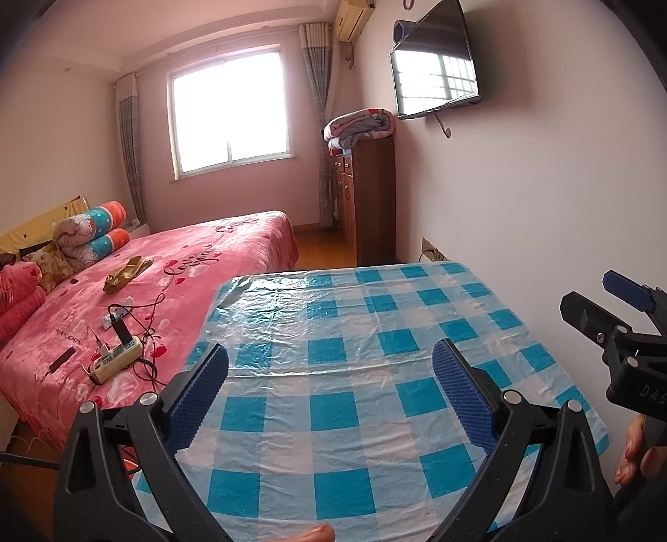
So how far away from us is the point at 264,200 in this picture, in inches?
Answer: ~106.3 inches.
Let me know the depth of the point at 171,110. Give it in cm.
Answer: ~213.0 centimeters.
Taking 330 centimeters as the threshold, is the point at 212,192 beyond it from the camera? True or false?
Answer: False.
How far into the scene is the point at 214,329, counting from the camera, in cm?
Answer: ~42.3 centimeters.
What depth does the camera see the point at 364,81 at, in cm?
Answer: ~191.4 centimeters.
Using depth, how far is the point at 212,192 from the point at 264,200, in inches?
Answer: ~24.3 inches.
